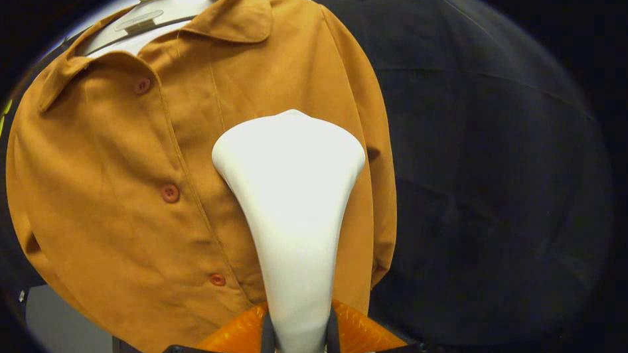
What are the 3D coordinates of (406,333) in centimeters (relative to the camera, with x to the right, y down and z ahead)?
(44.2, 77.5, 65.6)

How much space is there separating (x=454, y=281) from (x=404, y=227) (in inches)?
10.88

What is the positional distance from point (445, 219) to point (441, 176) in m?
0.14

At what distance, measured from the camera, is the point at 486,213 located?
0.43 metres

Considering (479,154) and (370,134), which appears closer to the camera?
(370,134)

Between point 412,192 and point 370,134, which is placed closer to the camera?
point 370,134

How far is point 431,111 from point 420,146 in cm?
12.6

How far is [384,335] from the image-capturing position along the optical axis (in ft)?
0.24

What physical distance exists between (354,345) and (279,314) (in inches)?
1.80

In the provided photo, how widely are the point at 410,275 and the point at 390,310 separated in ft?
0.87

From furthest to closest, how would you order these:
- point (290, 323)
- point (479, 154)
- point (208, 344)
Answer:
point (479, 154) → point (290, 323) → point (208, 344)

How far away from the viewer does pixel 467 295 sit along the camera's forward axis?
460mm

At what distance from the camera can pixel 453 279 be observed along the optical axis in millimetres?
508

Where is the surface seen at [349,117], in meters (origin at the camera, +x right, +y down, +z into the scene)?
(0.030, -0.057, 0.174)

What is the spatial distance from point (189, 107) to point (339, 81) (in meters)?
0.12

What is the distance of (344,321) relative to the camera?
0.09 m

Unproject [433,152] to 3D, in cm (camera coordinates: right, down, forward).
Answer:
(33.0, -8.9, 53.7)

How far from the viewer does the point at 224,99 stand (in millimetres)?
131

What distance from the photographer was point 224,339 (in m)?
0.07

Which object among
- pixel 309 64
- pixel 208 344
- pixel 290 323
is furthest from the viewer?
pixel 309 64

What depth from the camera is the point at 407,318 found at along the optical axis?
64.9cm

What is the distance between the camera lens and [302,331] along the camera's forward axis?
8.9cm

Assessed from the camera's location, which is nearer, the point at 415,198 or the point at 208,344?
the point at 208,344
